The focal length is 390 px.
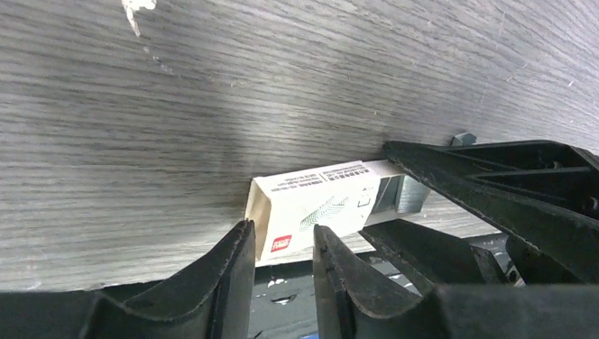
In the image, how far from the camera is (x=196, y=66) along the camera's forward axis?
4.39 inches

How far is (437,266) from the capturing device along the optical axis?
6.98 inches

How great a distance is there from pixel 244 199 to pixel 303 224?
0.03 meters

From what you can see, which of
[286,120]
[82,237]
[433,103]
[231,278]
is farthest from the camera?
[433,103]

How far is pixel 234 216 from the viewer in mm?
153

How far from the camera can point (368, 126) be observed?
0.551ft

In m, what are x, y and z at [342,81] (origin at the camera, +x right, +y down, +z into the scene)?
(0.016, -0.032, 0.146)

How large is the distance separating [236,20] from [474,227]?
10.30 inches

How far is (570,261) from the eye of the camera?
0.417 feet

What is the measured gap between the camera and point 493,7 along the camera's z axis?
17.0cm

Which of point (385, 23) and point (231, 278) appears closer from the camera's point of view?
point (231, 278)

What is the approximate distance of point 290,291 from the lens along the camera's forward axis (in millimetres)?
208

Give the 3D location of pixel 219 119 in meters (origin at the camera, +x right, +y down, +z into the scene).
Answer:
(-0.026, -0.016, 0.125)

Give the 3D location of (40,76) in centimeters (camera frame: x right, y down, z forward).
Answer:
(-6.2, -2.2, 9.1)

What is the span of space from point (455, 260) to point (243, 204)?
0.345 ft

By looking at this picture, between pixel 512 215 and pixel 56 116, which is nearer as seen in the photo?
pixel 56 116

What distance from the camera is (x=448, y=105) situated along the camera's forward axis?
192 mm

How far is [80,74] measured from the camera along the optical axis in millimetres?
96

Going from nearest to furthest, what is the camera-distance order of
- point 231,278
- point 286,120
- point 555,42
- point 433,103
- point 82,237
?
point 231,278 → point 82,237 → point 286,120 → point 433,103 → point 555,42

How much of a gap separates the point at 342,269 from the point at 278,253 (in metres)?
0.07

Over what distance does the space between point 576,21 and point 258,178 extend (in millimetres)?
196

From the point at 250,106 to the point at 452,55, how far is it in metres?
0.10

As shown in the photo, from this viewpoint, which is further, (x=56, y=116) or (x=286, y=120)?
(x=286, y=120)
